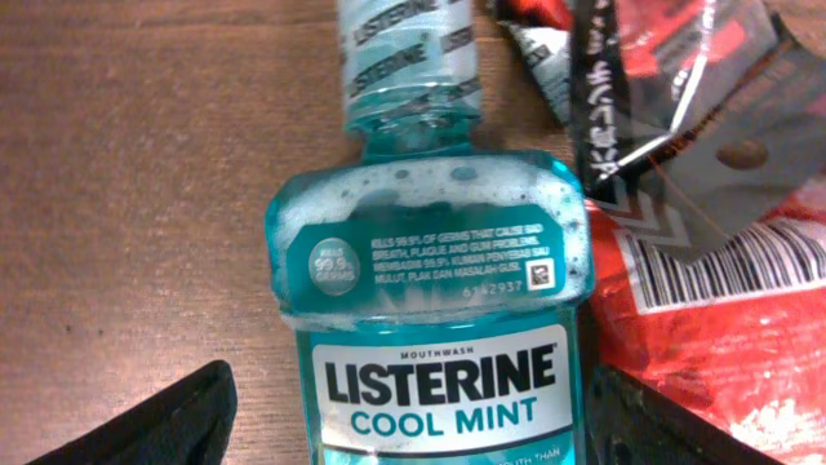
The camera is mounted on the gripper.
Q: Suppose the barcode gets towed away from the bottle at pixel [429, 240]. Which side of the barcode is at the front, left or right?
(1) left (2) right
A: 2
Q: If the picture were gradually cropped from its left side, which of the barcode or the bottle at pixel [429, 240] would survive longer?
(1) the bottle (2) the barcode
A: 2
